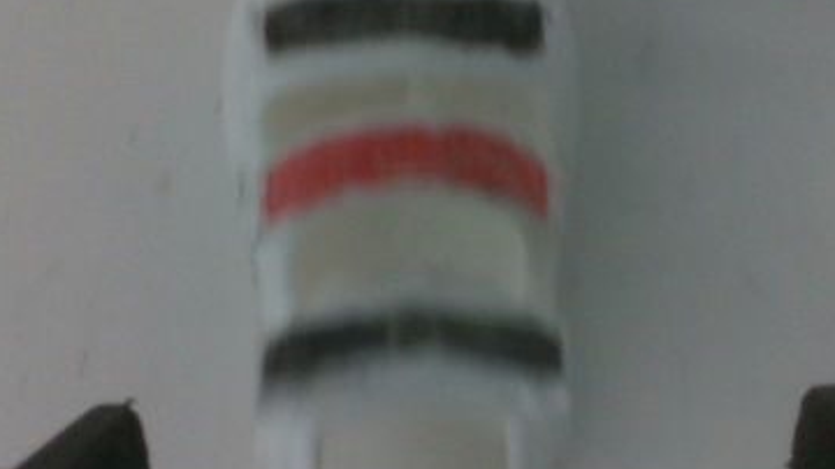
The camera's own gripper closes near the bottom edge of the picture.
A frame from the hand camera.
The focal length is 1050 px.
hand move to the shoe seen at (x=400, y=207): left by 1.0 centimeters, then up by 1.6 centimeters, then forward by 3.8 centimeters
